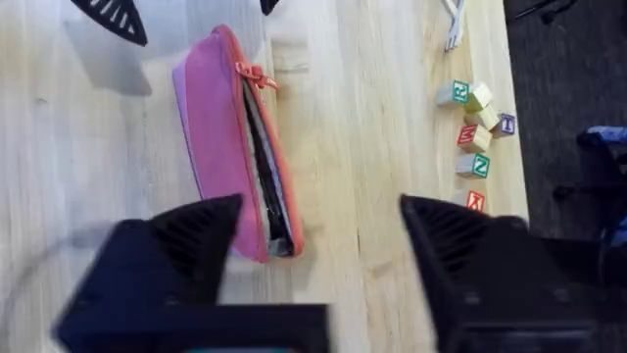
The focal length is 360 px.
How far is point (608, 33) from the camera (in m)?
2.408
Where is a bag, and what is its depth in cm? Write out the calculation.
Position in the image: (236, 156)
Opposite edges: (215, 28), (258, 261)
Size in pixels = √((258 - 215)² + (261 - 28)²) = 237 px
True size ≈ 22.2 cm
Distance from the camera = focal length · true size / size in pixels = 360 · 22.2 / 237 = 33.7 cm
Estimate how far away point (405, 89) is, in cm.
49.6
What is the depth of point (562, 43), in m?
2.191
